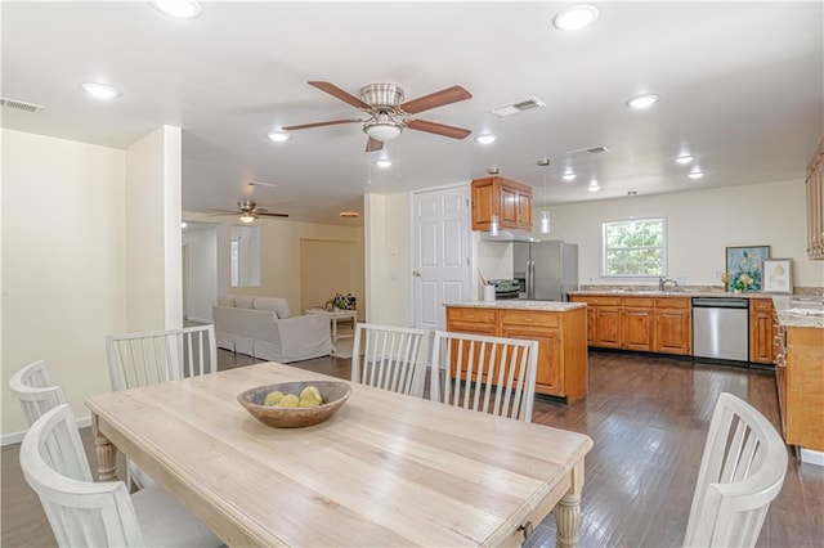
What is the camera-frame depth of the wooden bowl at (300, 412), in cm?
137.9
